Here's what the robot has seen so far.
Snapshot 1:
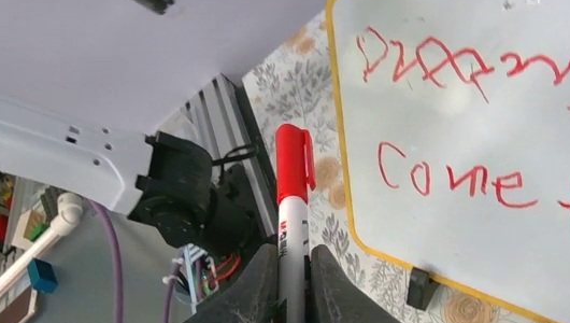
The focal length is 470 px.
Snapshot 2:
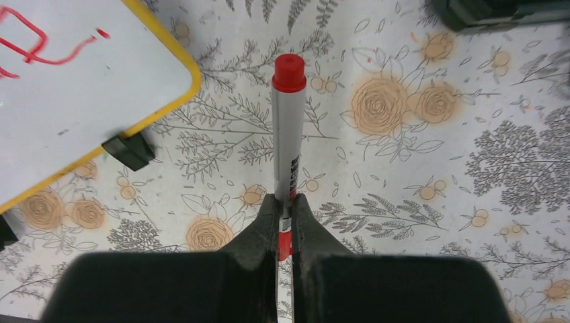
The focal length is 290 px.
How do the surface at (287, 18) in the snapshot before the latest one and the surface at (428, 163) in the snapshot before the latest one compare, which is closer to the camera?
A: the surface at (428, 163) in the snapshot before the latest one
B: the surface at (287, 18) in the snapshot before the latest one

A

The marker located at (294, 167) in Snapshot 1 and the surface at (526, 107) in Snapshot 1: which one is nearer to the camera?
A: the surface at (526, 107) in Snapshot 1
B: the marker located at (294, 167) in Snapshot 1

B

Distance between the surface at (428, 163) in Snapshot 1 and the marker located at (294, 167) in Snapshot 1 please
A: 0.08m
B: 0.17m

B

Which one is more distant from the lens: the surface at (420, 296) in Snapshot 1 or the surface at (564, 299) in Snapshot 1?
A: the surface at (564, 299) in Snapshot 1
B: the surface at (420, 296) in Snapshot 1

B

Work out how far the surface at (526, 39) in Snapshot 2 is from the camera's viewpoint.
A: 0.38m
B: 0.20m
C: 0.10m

B

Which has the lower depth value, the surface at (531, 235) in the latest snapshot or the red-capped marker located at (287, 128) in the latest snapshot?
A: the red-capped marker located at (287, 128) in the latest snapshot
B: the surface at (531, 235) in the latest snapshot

A

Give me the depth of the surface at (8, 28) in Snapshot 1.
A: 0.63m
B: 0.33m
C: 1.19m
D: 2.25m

A

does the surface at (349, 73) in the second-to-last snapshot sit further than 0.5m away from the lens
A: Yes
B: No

B

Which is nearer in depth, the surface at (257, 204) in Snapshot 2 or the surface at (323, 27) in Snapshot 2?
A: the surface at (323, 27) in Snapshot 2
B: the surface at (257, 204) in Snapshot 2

A

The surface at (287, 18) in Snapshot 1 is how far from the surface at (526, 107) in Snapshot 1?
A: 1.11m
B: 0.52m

B

